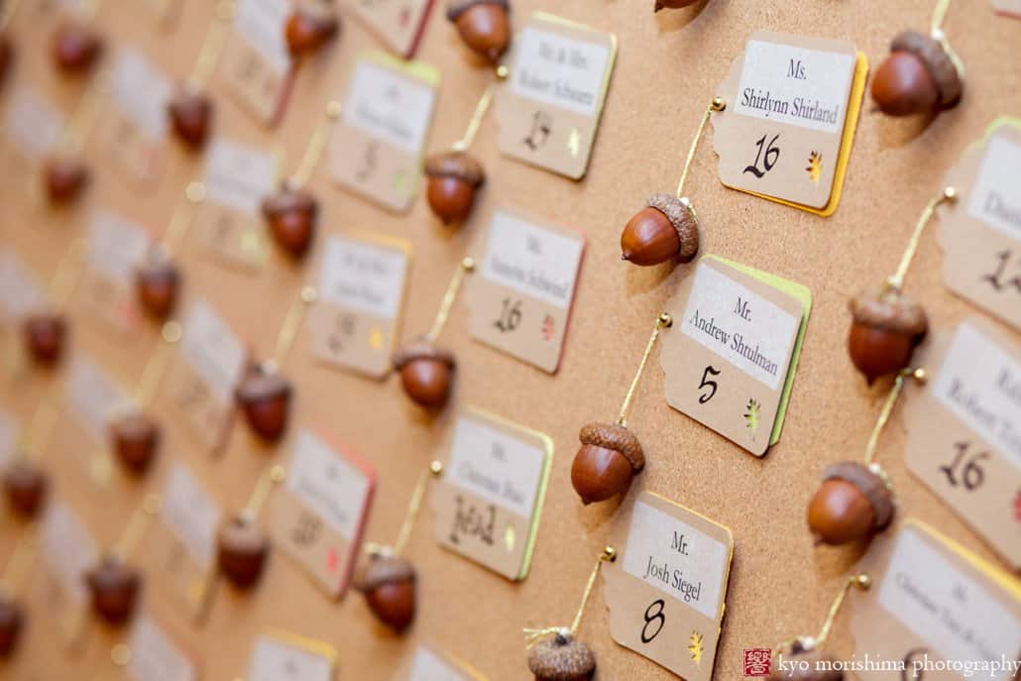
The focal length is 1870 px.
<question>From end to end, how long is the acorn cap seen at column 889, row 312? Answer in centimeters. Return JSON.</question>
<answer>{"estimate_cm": 2.1}</answer>
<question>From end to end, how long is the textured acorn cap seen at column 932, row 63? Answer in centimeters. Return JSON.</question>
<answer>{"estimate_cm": 2.2}</answer>
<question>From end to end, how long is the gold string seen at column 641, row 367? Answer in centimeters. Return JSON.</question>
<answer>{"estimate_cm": 3.5}</answer>
